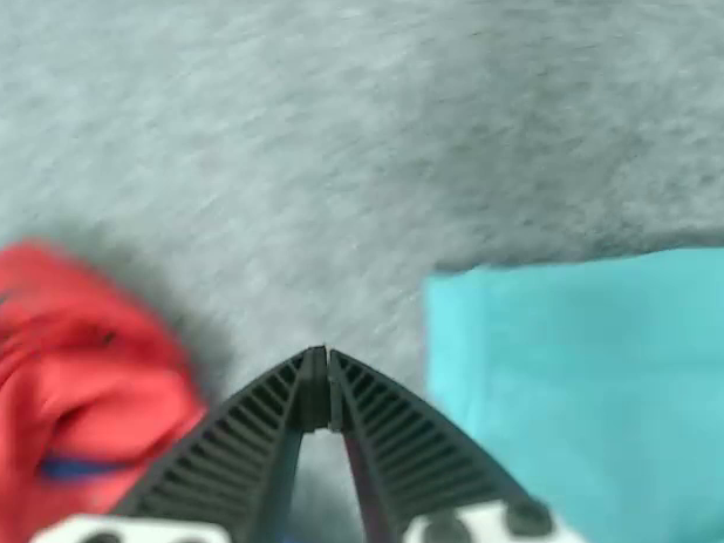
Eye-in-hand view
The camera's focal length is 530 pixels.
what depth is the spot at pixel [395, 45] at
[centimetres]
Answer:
24.9cm
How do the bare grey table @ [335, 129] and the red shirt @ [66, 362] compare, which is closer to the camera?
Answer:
the red shirt
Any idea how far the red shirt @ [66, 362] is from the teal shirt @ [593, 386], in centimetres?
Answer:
22.4cm
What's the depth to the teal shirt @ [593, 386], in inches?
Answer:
9.3in
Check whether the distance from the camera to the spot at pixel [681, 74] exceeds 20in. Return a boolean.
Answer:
false
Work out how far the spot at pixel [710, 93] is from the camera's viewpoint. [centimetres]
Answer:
23.2cm
